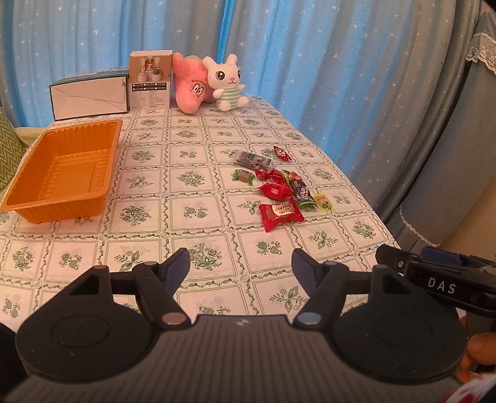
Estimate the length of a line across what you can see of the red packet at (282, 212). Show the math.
Real size ≈ 6.3 cm
Endpoints: (262, 218), (297, 208)
Apparent size = √((297 − 262)² + (218 − 208)²) = 36 px
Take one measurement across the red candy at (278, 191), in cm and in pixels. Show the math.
Real size ≈ 6.0 cm
Endpoints: (260, 190), (293, 193)
Apparent size = √((293 − 260)² + (193 − 190)²) = 33 px
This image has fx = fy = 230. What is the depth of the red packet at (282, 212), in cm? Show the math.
Distance = focal length × real size ÷ apparent size = 230 × 6.3 ÷ 36 = 40.2 cm
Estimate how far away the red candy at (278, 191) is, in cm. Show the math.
Distance = focal length × real size ÷ apparent size = 230 × 6.0 ÷ 33 = 41.8 cm
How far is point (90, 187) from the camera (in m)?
0.375
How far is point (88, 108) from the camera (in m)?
0.571
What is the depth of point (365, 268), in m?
0.334
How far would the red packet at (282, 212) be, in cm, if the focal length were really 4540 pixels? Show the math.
Distance = focal length × real size ÷ apparent size = 4540 × 6.3 ÷ 36 = 794.5 cm
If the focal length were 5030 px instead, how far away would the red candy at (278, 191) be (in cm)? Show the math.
Distance = focal length × real size ÷ apparent size = 5030 × 6.0 ÷ 33 = 914.5 cm
